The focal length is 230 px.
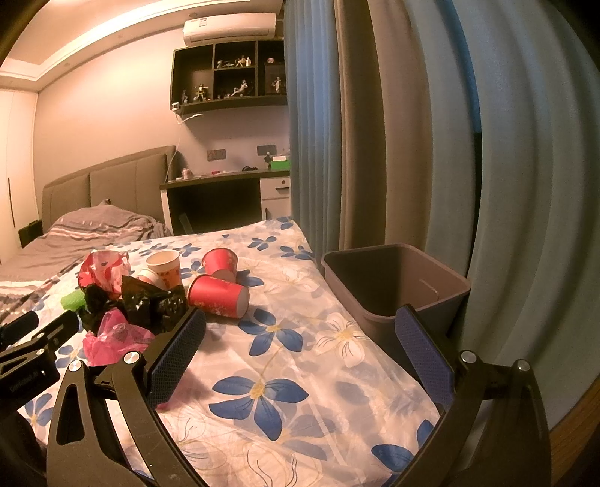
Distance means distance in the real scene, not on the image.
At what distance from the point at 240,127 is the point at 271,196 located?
85.4 centimetres

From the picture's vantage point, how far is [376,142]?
515 millimetres

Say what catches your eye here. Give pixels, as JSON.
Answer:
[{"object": "blue curtain", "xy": [524, 187]}]

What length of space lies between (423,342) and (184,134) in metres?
2.24

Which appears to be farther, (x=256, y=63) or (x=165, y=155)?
(x=165, y=155)

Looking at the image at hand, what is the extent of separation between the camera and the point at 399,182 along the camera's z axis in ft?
1.59

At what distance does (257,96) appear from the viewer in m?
1.54

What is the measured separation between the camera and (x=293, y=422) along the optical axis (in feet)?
0.60

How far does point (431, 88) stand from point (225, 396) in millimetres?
616

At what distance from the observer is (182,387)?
0.21 meters

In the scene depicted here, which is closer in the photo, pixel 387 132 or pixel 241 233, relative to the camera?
pixel 387 132

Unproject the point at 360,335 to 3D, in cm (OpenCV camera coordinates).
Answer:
(8.3, 12.2, 28.8)

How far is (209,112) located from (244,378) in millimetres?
2140

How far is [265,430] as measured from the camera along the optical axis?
172 mm

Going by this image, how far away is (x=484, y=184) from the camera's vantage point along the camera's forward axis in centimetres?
27.2

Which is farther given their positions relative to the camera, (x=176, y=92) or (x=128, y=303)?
(x=176, y=92)

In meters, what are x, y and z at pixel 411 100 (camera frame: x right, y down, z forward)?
(0.246, -0.315, 0.390)

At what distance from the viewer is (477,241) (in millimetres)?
310
